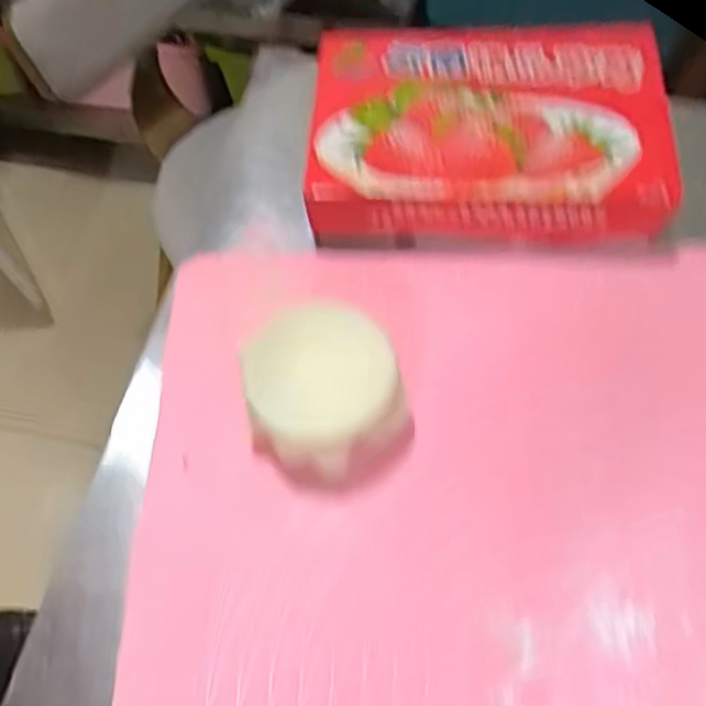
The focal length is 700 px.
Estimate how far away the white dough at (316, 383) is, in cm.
32.9
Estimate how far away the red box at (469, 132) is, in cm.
40.2
